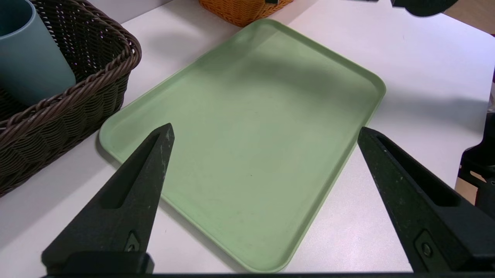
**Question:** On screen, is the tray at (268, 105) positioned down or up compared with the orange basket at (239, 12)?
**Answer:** down

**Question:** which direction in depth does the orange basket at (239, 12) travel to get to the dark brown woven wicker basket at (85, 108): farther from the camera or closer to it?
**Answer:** closer

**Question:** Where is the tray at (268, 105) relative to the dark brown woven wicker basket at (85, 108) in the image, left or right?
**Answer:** right

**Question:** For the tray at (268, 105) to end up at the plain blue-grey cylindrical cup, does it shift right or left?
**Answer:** left

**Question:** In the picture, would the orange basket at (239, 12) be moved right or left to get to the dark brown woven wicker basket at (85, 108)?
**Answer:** left

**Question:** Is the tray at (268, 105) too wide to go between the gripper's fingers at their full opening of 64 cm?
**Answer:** no

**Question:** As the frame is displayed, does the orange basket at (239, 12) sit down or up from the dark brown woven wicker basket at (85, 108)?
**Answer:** up

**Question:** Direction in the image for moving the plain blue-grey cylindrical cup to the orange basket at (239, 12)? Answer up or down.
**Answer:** up

